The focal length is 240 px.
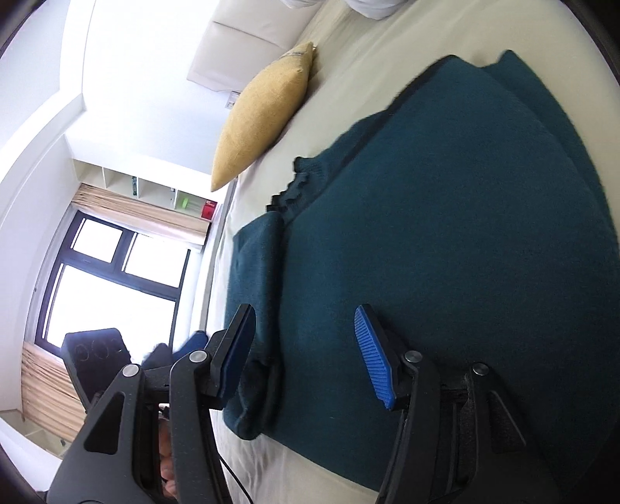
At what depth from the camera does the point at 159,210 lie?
215.5 cm

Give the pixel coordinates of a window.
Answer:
(100,287)

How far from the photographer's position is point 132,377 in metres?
0.061

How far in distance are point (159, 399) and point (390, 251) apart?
0.436ft

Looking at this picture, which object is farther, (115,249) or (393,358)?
(115,249)

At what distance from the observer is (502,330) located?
0.229 feet

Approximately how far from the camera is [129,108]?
1.453 m

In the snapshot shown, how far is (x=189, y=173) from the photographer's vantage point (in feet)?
6.932

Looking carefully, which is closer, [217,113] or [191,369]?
[191,369]

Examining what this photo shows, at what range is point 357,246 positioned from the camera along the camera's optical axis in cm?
15.9

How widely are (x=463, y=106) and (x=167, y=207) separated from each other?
268.3cm

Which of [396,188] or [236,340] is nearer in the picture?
[236,340]

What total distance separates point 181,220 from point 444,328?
2583 millimetres

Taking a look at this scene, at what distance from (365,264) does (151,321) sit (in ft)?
10.398

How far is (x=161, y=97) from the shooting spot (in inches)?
57.43

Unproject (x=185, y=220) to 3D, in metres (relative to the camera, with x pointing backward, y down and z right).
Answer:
(-2.268, -0.424, -1.241)

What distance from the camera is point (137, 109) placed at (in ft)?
4.901

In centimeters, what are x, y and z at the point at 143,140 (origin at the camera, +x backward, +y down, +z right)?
(-176.8, -118.0, -158.9)
